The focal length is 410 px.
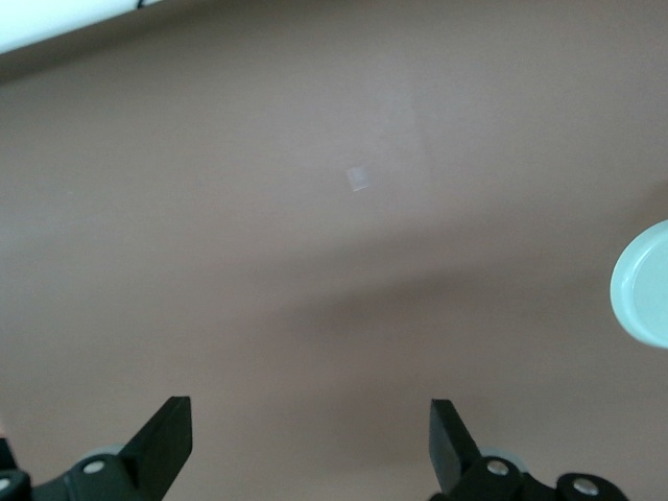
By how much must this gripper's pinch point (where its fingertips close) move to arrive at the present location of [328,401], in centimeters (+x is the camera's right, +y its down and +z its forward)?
(-0.3, 15.3, 42.9)

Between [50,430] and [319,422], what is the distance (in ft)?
1.470

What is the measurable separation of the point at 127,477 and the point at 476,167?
512 mm

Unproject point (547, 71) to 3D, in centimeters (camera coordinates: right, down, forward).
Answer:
(25.9, -22.6, 49.4)

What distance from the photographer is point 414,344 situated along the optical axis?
56.8cm

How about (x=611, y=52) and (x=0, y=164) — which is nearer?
(x=611, y=52)

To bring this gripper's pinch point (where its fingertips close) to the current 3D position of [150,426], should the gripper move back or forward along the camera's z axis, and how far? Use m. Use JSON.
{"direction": "back", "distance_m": 0.037}

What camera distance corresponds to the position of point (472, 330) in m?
0.558

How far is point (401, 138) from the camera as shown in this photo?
52.8 cm

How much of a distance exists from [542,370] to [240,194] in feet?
1.586

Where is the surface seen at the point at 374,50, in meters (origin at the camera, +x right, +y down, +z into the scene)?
(0.047, -0.259, 0.509)

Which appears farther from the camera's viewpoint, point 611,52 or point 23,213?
point 23,213

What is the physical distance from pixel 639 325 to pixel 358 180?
408mm

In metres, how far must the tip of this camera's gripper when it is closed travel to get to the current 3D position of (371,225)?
0.402

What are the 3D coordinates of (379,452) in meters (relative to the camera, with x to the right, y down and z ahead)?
(0.062, 0.293, 0.596)

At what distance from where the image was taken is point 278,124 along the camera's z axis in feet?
1.772

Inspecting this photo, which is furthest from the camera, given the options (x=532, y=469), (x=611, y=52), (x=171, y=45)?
(x=532, y=469)

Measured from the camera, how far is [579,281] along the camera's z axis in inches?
21.06

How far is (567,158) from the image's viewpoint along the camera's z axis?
0.511 meters

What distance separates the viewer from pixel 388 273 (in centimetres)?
55.6

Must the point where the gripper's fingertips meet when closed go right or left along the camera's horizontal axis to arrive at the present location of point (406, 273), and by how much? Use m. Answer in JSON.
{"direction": "right", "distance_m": 0.105}

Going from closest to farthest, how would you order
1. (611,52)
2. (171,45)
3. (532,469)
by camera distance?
(611,52) < (171,45) < (532,469)

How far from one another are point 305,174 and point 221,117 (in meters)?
0.137

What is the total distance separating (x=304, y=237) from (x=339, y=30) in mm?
269

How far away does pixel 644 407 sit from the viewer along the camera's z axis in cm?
54.9

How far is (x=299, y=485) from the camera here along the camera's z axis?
0.623 m

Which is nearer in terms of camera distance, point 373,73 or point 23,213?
point 373,73
